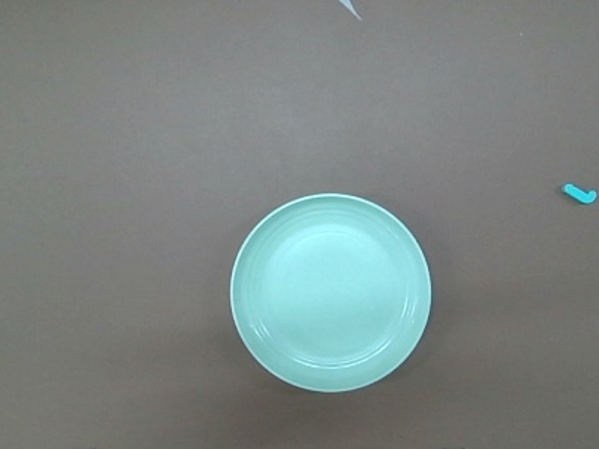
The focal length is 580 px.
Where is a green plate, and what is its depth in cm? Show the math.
Location: (330, 286)
Edge pixels: (231, 292), (430, 292)
Size in the image = 430 - 231 = 199 px
Physical size ≈ 19.6 cm
Distance = focal length × physical size / size in the image = 580 × 19.6 / 199 = 57.1 cm
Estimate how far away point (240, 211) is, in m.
0.589
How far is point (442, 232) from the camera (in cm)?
58.7
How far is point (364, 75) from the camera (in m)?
0.575
